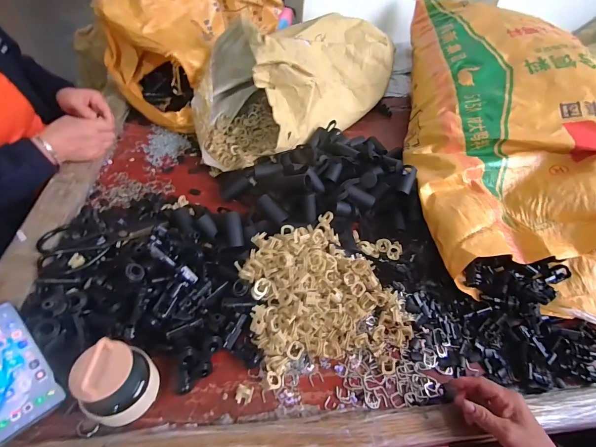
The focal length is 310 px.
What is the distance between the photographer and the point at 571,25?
103.8 cm

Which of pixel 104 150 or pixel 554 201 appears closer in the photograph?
pixel 554 201

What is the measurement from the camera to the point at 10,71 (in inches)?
25.18

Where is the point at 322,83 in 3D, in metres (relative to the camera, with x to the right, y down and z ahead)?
(0.063, -0.353, 0.789)

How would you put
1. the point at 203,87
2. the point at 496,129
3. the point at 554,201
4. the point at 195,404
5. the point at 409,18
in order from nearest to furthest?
the point at 195,404, the point at 554,201, the point at 496,129, the point at 203,87, the point at 409,18

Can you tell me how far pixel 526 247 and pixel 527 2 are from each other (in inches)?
41.03

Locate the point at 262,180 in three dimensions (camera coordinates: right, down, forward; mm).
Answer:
(-73, -89, 651)

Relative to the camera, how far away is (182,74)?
0.75 meters

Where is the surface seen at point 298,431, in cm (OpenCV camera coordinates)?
(0.0, 26.2, 39.2)

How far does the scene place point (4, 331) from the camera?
0.41 meters

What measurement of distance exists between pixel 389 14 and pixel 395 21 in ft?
0.10

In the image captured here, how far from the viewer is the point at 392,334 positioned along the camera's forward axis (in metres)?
0.50

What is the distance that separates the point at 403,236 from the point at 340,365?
28.0 centimetres

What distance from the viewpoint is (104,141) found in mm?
653

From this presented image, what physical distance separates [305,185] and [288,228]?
86mm

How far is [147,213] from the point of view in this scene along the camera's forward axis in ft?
1.92

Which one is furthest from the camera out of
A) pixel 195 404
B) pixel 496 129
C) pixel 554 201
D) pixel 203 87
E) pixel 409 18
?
pixel 409 18

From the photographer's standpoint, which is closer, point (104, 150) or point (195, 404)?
point (195, 404)

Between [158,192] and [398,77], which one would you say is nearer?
[158,192]

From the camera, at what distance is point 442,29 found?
2.788 feet

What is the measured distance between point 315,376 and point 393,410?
113 mm

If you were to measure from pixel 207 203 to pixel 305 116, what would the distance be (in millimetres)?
290

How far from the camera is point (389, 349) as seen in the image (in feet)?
1.59
